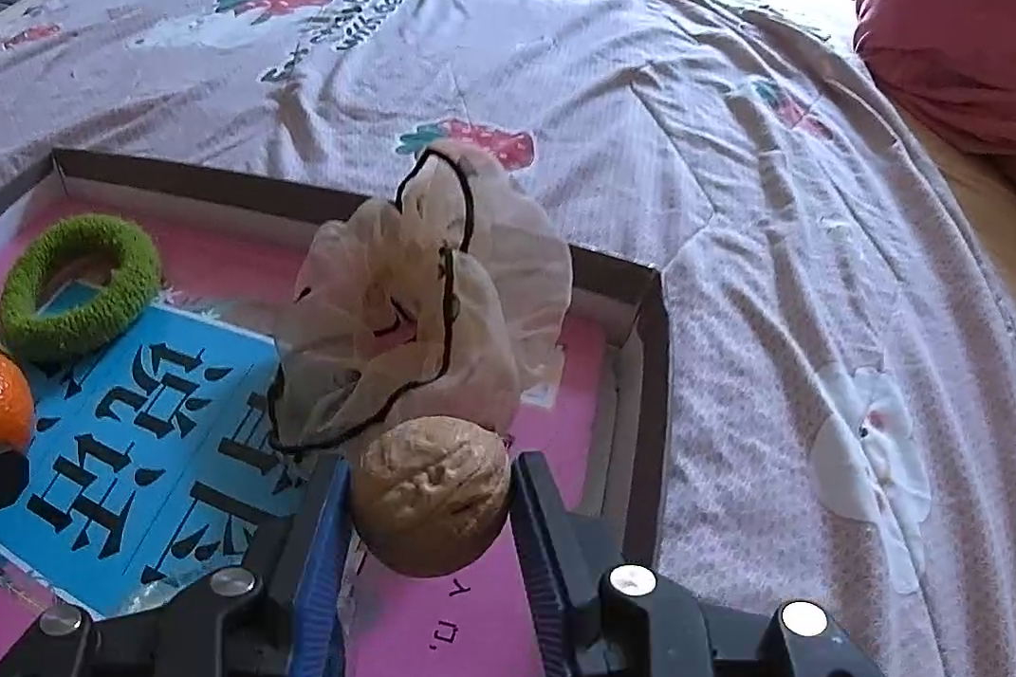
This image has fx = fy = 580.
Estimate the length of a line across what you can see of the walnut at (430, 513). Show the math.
Physical span: about 3.2 cm
Endpoints: (430, 417), (430, 576)
Span in the image = 576 - 417 = 159 px
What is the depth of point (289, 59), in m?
0.37
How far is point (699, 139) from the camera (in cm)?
32.5
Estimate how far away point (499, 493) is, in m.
0.11
